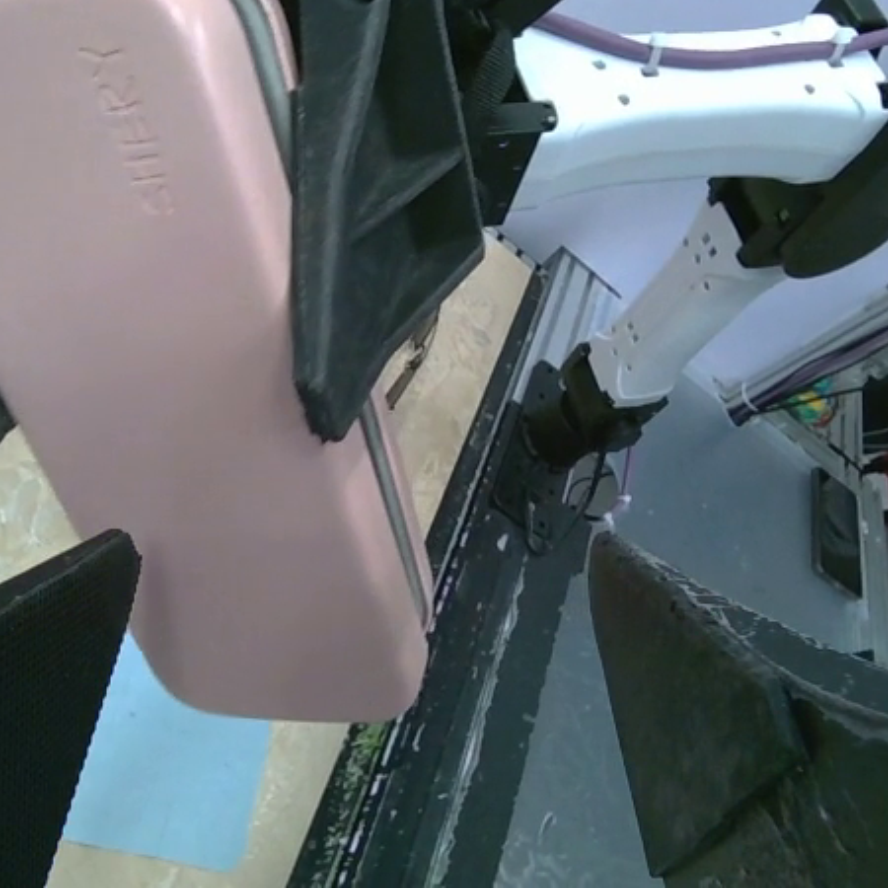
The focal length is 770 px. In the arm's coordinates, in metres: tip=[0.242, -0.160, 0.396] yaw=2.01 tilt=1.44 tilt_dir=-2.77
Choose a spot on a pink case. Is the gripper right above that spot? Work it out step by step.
Pink case: pixel (68, 109)
Spot straight below the gripper: (350, 559)
Error right in the image ≈ -0.070 m
Error up in the image ≈ 0.043 m
Image right, in the arm's axes = (cos(yaw), sin(yaw)) = (cos(2.01), sin(2.01)) = (-0.425, 0.905)
Image up, in the arm's axes = (-sin(yaw), cos(yaw)) = (-0.905, -0.425)
Move = error right × image right + error up × image up = -0.070 × (-0.425, 0.905) + 0.043 × (-0.905, -0.425) = (-0.009, -0.082) m
Goal = tip + move = (0.242, -0.160) + (-0.009, -0.082) = (0.233, -0.242) m
Length of the move = √((-0.009)² + (-0.082)²) = 0.082 m
Lined up (within 0.02 m)? 0.082 ≥ 0.02, so no
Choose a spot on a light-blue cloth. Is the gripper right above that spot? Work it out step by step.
Light-blue cloth: pixel (172, 770)
Spot straight below the gripper: (350, 559)
Error right in the image ≈ 0.067 m (measured in the arm's xy plane; from this camera angle, the point appears left of the landing spot)
Error up in the image ≈ 0.020 m (measured in the arm's xy plane; from this camera angle, the point appears below the landing spot)
Image right, in the arm's axes = (cos(yaw), sin(yaw)) = (cos(2.01), sin(2.01)) = (-0.425, 0.905)
Image up, in the arm's axes = (-sin(yaw), cos(yaw)) = (-0.905, -0.425)
Move = error right × image right + error up × image up = 0.067 × (-0.425, 0.905) + 0.020 × (-0.905, -0.425) = (-0.047, 0.052) m
Goal = tip + move = (0.242, -0.160) + (-0.047, 0.052) = (0.195, -0.108) m
Length of the move = √((-0.047)² + 0.052²) = 0.070 m
Lined up (within 0.02 m)? 0.070 ≥ 0.02, so no
